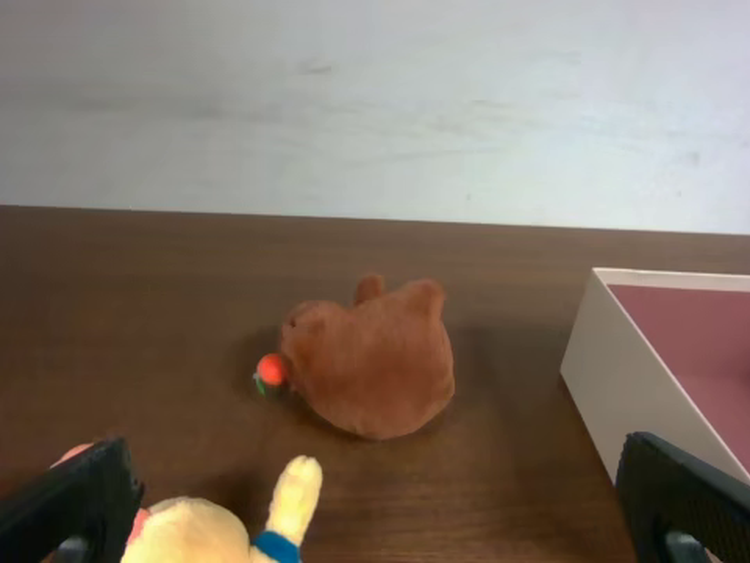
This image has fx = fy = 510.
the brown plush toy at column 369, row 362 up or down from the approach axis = down
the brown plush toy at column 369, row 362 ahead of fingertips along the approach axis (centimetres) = 17.6
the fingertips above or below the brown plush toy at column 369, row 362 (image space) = below
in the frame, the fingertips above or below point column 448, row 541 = above
